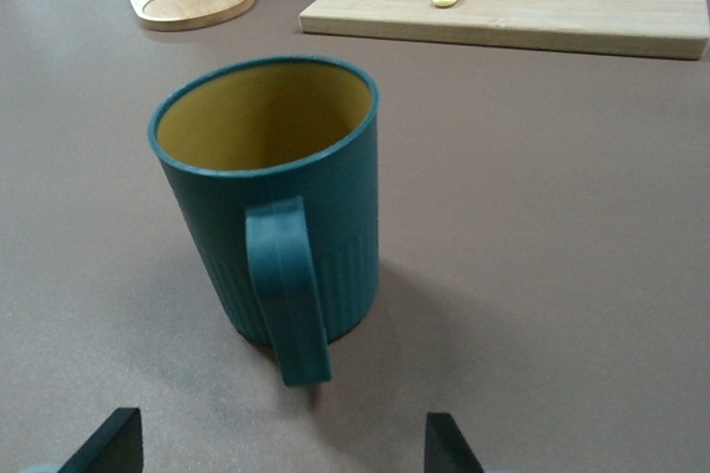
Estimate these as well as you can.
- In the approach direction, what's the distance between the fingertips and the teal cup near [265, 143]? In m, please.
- around 0.063 metres
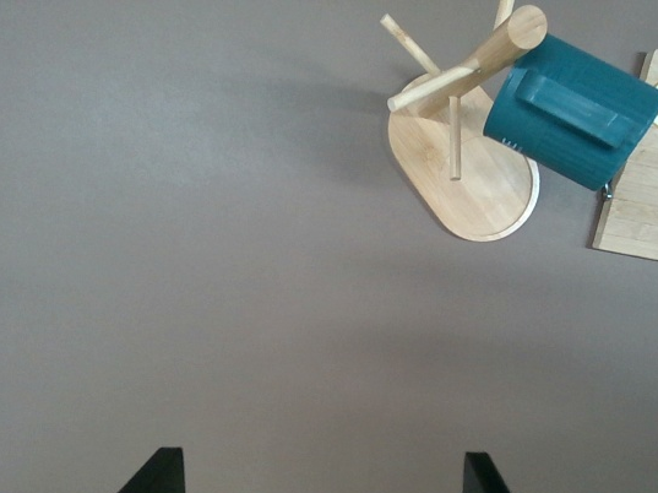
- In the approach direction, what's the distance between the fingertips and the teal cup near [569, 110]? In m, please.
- around 0.150 metres
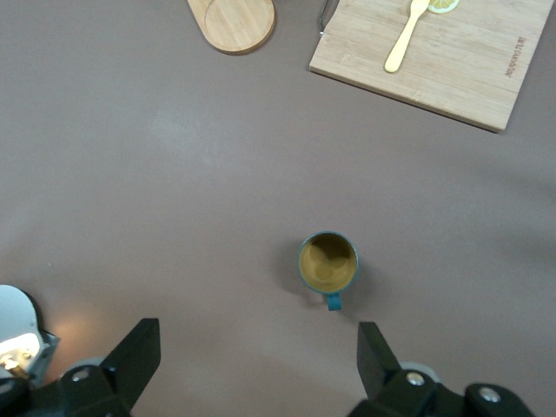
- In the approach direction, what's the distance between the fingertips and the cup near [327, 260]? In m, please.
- around 0.317 metres
